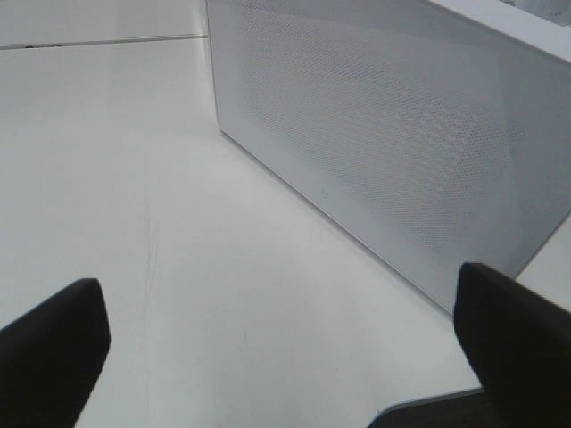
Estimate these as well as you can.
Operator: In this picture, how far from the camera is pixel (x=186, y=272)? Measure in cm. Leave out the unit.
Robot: 42.0
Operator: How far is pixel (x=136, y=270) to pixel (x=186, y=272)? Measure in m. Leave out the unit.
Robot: 0.048
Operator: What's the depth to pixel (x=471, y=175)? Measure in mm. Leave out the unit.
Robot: 296
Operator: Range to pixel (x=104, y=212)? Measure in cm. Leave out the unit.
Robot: 46.4
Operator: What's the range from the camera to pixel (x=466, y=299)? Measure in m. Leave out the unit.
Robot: 0.116
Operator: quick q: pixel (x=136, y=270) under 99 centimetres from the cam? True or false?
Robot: true
